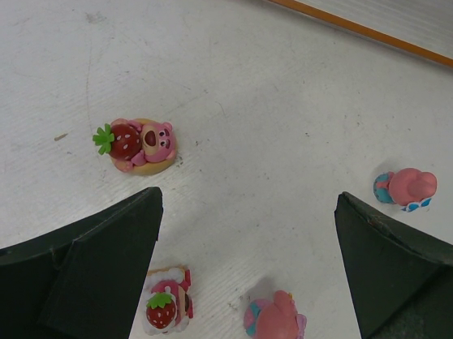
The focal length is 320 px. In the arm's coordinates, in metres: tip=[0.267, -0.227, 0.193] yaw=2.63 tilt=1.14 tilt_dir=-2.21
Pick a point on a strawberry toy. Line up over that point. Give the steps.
Strawberry toy: pixel (118, 140)
Going straight down, the gripper lands at: (208, 218)
Error right in the picture ≈ -0.082 m
Error up in the picture ≈ 0.057 m
Picture right, in the arm's axes = (cos(yaw), sin(yaw)) = (cos(2.63), sin(2.63)) = (-0.872, 0.490)
Picture up, in the arm's axes = (-sin(yaw), cos(yaw)) = (-0.490, -0.872)
Move = error right * picture right + error up * picture up = -0.082 * (-0.872, 0.490) + 0.057 * (-0.490, -0.872) = (0.044, -0.090) m
New position = tip + move = (0.267, -0.227) + (0.044, -0.090) = (0.311, -0.317) m
Distance to move = sqrt(0.044^2 + (-0.090)^2) = 0.100 m
Lined up to begin with (within 0.02 m)? 0.100 >= 0.02, so no
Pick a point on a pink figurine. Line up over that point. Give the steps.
Pink figurine: pixel (274, 323)
Going straight down, the gripper lands at: (208, 218)
Error right in the picture ≈ 0.054 m
Error up in the picture ≈ -0.089 m
Picture right, in the arm's axes = (cos(yaw), sin(yaw)) = (cos(2.63), sin(2.63)) = (-0.872, 0.490)
Picture up, in the arm's axes = (-sin(yaw), cos(yaw)) = (-0.490, -0.872)
Move = error right * picture right + error up * picture up = 0.054 * (-0.872, 0.490) + (-0.089) * (-0.490, -0.872) = (-0.003, 0.104) m
New position = tip + move = (0.267, -0.227) + (-0.003, 0.104) = (0.264, -0.123) m
Distance to move = sqrt((-0.003)^2 + 0.104^2) = 0.104 m
Lined up to begin with (within 0.02 m)? 0.104 >= 0.02, so no
